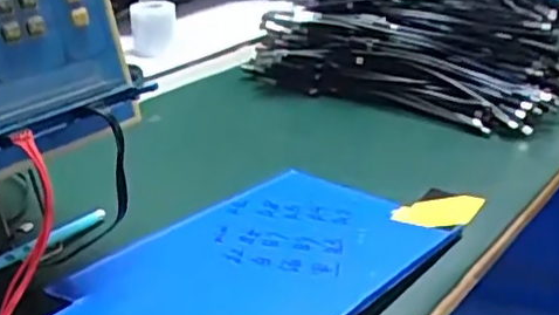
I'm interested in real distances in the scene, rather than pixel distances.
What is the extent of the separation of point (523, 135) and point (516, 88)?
0.067 meters

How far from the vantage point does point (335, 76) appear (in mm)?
740

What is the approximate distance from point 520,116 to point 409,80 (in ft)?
0.369

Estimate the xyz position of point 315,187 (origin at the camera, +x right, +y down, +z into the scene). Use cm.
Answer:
(2.6, 2.2, 53.1)

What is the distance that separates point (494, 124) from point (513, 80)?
75mm

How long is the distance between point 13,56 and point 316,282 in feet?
0.687

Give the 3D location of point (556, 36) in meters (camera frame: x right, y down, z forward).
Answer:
(0.284, -0.124, 0.740)

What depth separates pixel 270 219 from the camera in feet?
1.576

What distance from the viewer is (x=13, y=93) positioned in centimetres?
36.9

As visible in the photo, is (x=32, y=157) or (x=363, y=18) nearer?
(x=32, y=157)

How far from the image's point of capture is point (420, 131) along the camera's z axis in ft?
2.166

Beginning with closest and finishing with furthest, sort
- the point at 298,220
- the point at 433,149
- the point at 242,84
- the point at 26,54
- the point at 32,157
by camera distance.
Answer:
the point at 32,157, the point at 26,54, the point at 298,220, the point at 433,149, the point at 242,84

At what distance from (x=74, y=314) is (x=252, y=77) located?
0.443m

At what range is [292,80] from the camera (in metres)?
0.762

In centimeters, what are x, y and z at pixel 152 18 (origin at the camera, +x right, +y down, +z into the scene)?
(-15.5, -17.0, 86.4)

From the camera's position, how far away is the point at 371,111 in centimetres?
71.2

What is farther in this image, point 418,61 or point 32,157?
point 418,61

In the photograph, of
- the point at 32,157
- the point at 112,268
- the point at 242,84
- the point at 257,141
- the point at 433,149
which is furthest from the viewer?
the point at 242,84

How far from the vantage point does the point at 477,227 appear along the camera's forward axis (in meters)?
0.493

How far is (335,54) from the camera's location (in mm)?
731

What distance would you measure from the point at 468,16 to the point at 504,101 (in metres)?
0.126

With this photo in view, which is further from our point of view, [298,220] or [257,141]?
[257,141]

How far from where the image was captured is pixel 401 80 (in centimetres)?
70.5
